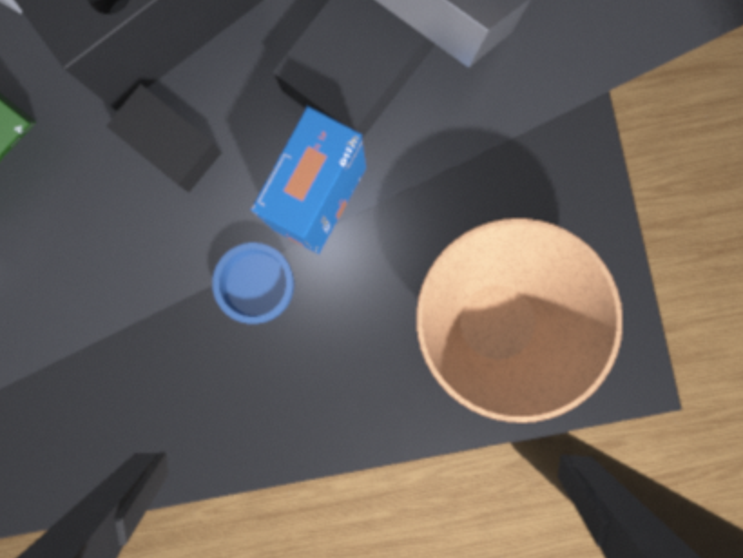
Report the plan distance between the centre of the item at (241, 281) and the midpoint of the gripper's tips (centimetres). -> 10.4
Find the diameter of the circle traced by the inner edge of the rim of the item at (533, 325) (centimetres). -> 10.4
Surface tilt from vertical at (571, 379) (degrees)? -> 25
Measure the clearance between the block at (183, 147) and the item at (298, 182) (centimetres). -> 5.8
